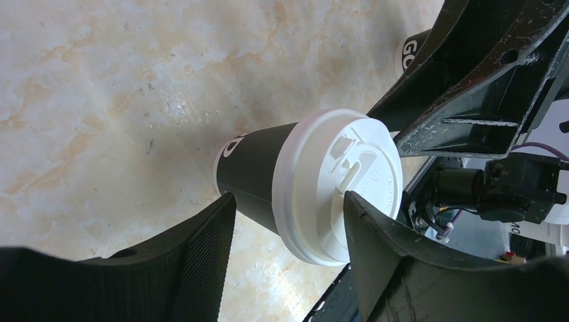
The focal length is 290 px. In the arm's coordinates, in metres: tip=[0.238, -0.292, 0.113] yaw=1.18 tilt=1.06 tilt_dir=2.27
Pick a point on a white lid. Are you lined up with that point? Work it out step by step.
White lid: at (338, 155)
Spot straight below the gripper: (289, 198)
Error right in the picture ~ 0.013 m
Error up in the picture ~ 0.021 m
Picture right, in the arm's axes = (cos(yaw), sin(yaw)) = (cos(1.18), sin(1.18)) = (0.381, 0.925)
Picture up, in the arm's axes = (-sin(yaw), cos(yaw)) = (-0.925, 0.381)
Move = error right * picture right + error up * picture up = 0.013 * (0.381, 0.925) + 0.021 * (-0.925, 0.381) = (-0.014, 0.020) m
Goal = tip + move = (0.238, -0.292) + (-0.014, 0.020) = (0.224, -0.272) m
Length of the move = sqrt((-0.014)**2 + 0.020**2) = 0.024 m
Lined up (within 0.02 m)? 0.024 >= 0.02, so no
